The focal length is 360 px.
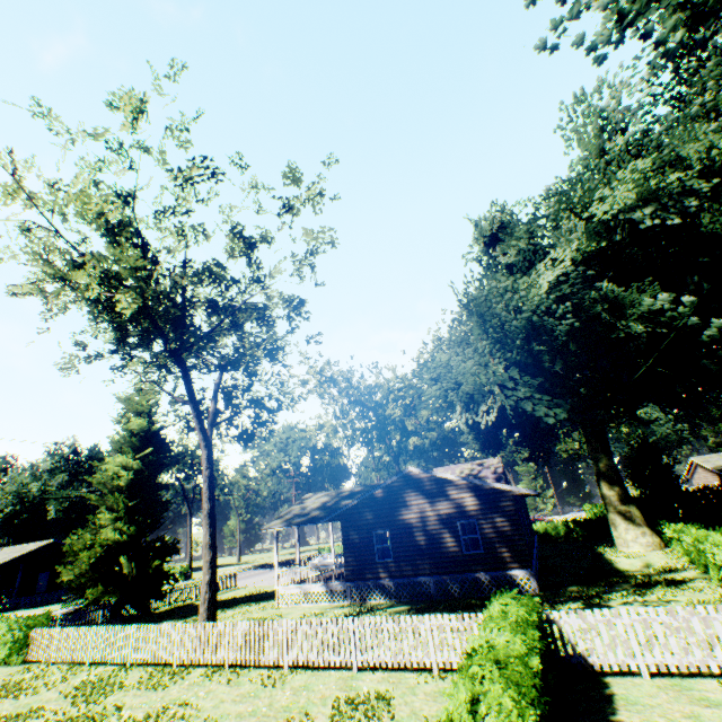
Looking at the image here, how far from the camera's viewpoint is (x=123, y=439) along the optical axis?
87.8 feet

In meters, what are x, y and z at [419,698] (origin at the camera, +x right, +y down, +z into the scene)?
(1.42, 8.25, 8.81)

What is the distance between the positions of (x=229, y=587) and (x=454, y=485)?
2533 centimetres

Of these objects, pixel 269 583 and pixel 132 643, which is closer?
pixel 132 643

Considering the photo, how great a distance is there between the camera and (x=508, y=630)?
7344 mm

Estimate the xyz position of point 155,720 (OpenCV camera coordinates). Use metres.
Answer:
(-5.35, 9.33, 9.38)

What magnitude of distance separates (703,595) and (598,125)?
77.0ft

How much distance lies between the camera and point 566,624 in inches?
364

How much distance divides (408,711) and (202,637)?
8.87m

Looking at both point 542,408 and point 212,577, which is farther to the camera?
point 542,408

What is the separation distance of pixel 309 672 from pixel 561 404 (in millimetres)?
19139

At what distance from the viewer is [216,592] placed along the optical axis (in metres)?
15.7

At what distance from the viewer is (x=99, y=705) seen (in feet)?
35.8

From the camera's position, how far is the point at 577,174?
68.9ft

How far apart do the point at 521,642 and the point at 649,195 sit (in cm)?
2070

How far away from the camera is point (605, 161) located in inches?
776

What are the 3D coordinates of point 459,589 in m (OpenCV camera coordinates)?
(5.52, 12.77, 20.19)

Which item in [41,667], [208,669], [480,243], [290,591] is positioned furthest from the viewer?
[480,243]

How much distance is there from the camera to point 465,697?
15.9ft

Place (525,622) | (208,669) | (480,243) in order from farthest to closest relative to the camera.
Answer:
(480,243) → (208,669) → (525,622)

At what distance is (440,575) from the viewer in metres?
19.0

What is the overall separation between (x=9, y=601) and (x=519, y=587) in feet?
174

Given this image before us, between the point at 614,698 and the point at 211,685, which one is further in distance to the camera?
the point at 211,685
